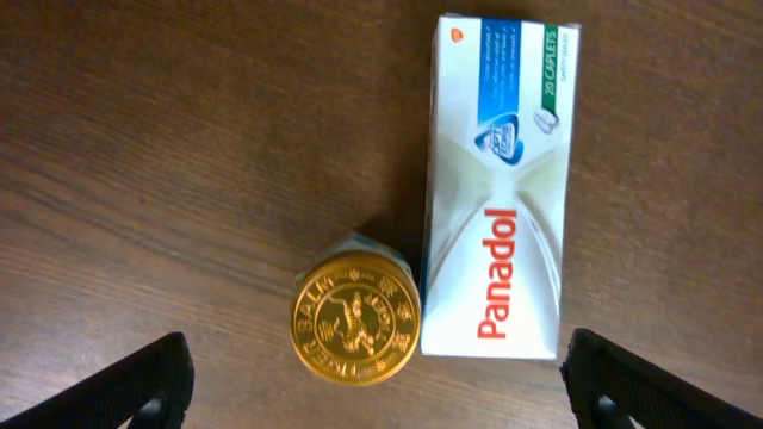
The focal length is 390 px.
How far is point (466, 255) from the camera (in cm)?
13.5
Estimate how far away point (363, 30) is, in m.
0.159
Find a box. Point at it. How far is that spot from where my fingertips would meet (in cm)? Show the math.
Where the fingertips would meet: at (379, 352), depth ≈ 9.5 cm
Box: at (504, 61), depth ≈ 13.3 cm
Forward = object depth - fingertip depth = 13.3 - 9.5 = 3.8 cm
Right of the fingertips ≈ 4.3 cm
Down from the fingertips ≈ -8.7 cm
Straight-line distance = √(forward² + right² + down²) = √(3.8² + 4.3² + (-8.7)²) = 10.4 cm
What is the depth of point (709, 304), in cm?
17.1
